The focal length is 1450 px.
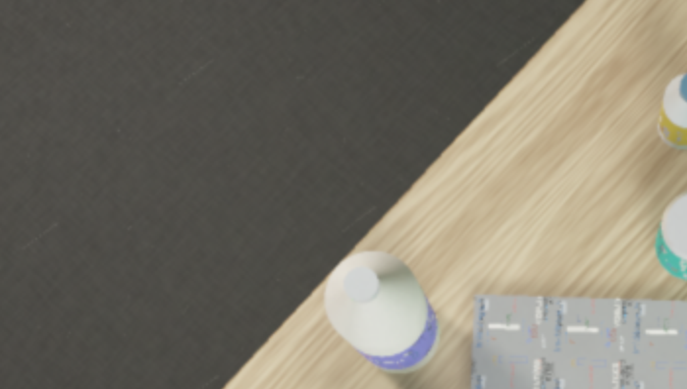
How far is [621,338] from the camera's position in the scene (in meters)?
1.49

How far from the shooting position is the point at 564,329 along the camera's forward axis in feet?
4.94

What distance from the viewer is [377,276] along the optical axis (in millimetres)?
1275

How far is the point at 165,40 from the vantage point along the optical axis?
2347 millimetres

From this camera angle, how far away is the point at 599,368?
1491 millimetres

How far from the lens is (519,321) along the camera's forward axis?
151.4cm
